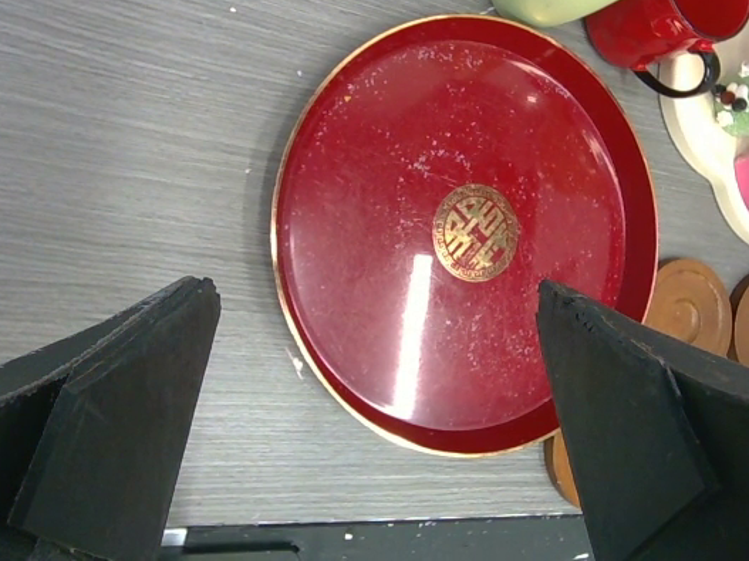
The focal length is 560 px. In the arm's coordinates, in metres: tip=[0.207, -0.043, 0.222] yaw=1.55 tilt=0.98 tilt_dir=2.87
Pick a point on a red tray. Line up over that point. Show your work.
Red tray: pixel (459, 156)
Where the gripper would land: (256, 270)
Gap right in the image ≈ 0.140 m
Gap up in the image ≈ 0.080 m
Image right, in the arm's axes = (cos(yaw), sin(yaw)) = (cos(1.55), sin(1.55)) = (0.021, 1.000)
Image up, in the arm's axes = (-sin(yaw), cos(yaw)) = (-1.000, 0.021)
Move = gap right × image right + gap up × image up = 0.140 × (0.021, 1.000) + 0.080 × (-1.000, 0.021) = (-0.077, 0.142) m
Target = tip + move = (0.207, -0.043) + (-0.077, 0.142) = (0.130, 0.099) m
Length of the move = √((-0.077)² + 0.142²) = 0.162 m
Lined up to begin with (within 0.02 m)? 0.162 ≥ 0.02, so no
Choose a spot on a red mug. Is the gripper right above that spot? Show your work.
Red mug: pixel (695, 6)
Where the gripper would land: (256, 270)
Gap right in the image ≈ 0.320 m
Gap up in the image ≈ 0.201 m
Image right, in the arm's axes = (cos(yaw), sin(yaw)) = (cos(1.55), sin(1.55)) = (0.021, 1.000)
Image up, in the arm's axes = (-sin(yaw), cos(yaw)) = (-1.000, 0.021)
Move = gap right × image right + gap up × image up = 0.320 × (0.021, 1.000) + 0.201 × (-1.000, 0.021) = (-0.194, 0.324) m
Target = tip + move = (0.207, -0.043) + (-0.194, 0.324) = (0.013, 0.281) m
Length of the move = √((-0.194)² + 0.324²) = 0.378 m
Lined up (within 0.02 m)? 0.378 ≥ 0.02, so no
